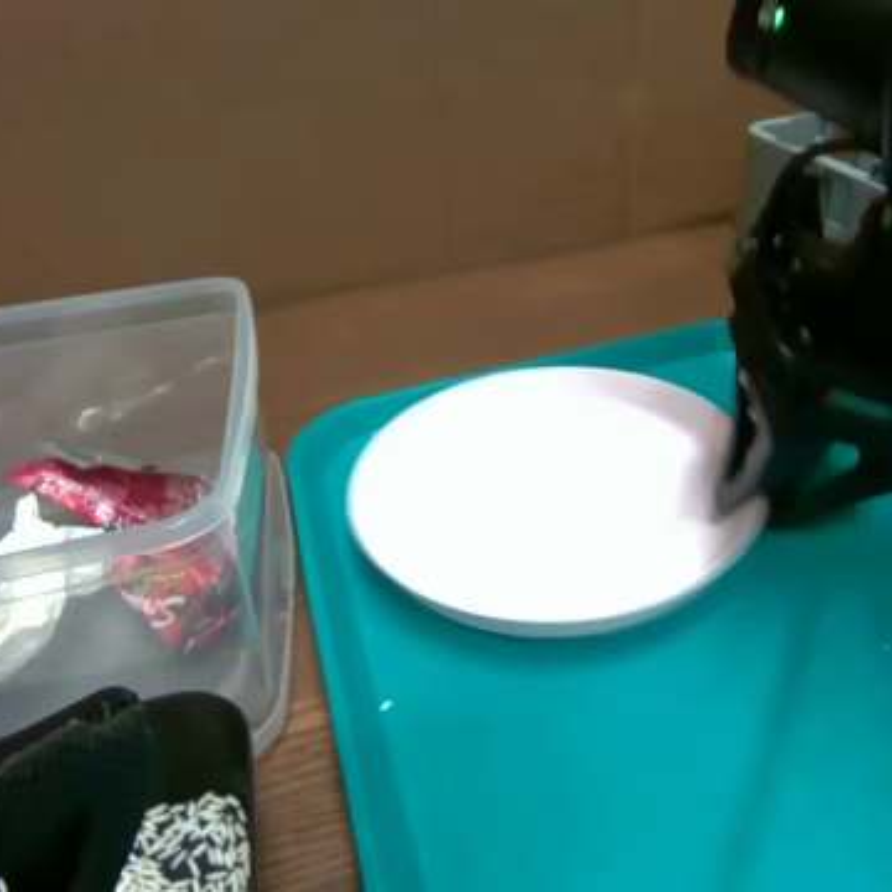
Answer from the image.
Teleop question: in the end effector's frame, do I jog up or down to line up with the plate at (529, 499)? down
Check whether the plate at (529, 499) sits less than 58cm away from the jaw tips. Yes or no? yes
